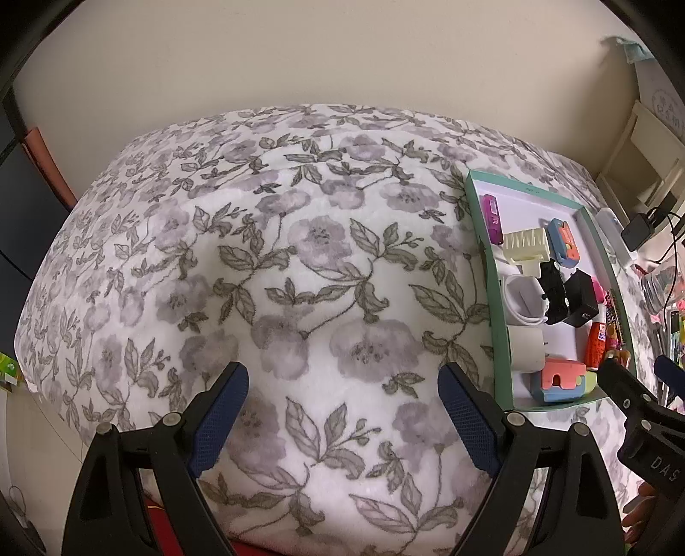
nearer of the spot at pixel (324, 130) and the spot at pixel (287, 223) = spot at pixel (287, 223)
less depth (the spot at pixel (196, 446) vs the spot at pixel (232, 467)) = spot at pixel (196, 446)
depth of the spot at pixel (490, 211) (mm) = 278
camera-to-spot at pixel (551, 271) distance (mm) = 217
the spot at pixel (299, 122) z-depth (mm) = 408
